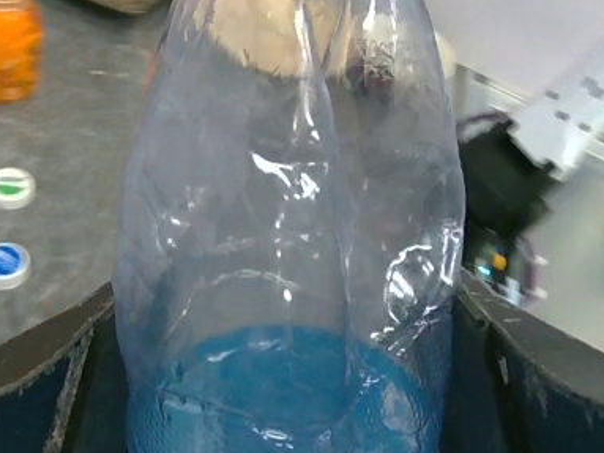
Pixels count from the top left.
Query: Is the spot at [35, 43] less than 30 centimetres from the camera? Yes or no?
Result: No
Query: What's the camera depth reading for the spot at [390, 33]?
Result: ~8.9 centimetres
Query: Calculate the distance from the spot at [488, 82] to the spot at [475, 90].
Result: ~3.3 centimetres
